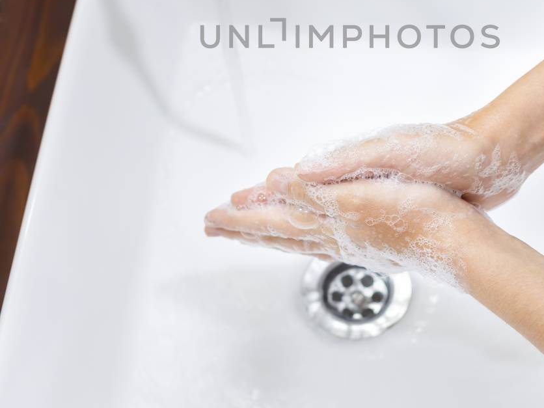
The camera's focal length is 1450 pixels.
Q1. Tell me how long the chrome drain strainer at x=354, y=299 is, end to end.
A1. About 73 mm

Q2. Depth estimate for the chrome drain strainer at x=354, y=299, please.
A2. About 1001 mm

